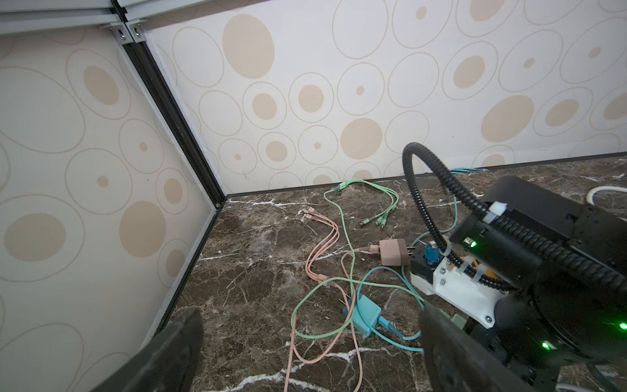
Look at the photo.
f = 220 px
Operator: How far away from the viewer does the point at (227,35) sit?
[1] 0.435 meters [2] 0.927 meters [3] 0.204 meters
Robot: [1] 0.435 meters
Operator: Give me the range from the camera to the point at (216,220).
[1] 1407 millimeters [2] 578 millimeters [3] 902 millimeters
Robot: [2] 578 millimeters
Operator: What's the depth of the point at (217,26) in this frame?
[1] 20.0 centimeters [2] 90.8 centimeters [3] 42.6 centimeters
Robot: [3] 42.6 centimeters
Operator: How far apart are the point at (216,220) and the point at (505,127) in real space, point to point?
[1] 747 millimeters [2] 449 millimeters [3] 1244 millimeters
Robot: [1] 747 millimeters
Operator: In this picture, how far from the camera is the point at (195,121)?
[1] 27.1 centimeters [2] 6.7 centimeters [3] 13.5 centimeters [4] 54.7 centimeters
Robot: [4] 54.7 centimeters
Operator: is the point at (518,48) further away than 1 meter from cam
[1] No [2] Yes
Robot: [1] No
